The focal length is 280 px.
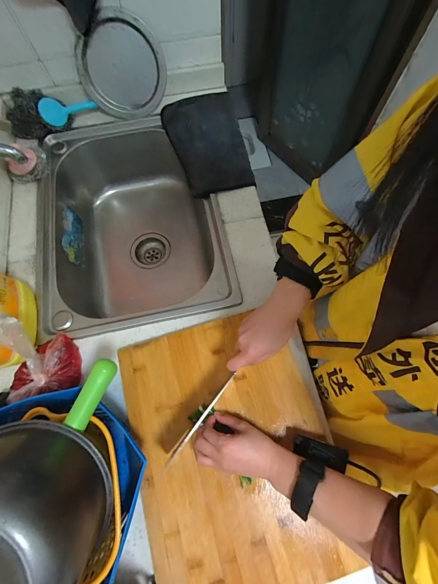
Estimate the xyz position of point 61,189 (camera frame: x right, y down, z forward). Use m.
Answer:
(-0.360, -0.234, 0.630)

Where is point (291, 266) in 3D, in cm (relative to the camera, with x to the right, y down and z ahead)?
(9.4, -3.3, 35.8)

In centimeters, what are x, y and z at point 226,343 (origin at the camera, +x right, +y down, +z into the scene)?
(1.2, 8.8, 47.0)

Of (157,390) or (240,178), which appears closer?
(157,390)

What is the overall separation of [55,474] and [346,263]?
1.329 feet

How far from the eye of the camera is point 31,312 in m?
0.475

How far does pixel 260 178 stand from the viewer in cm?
157.1

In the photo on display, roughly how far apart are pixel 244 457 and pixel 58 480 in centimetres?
21.2

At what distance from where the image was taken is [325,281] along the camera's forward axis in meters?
0.345

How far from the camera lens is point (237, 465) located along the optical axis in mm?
355

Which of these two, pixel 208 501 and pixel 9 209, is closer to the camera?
pixel 208 501

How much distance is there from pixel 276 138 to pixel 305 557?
1652 millimetres

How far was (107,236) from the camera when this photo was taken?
0.723m

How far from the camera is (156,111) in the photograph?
25.66 inches

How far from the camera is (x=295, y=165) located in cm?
147.2

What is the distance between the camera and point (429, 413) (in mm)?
267

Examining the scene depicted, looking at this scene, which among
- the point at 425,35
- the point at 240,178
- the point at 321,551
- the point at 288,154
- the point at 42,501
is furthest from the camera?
the point at 288,154

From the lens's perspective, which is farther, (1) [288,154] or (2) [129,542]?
(1) [288,154]

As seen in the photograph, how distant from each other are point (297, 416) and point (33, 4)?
82.0 centimetres

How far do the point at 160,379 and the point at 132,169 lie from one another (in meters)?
0.603

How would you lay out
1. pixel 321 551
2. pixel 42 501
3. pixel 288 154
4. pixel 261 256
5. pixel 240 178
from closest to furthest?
pixel 42 501
pixel 321 551
pixel 261 256
pixel 240 178
pixel 288 154

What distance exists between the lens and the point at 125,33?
0.544m

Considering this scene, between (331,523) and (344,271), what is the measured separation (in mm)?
280
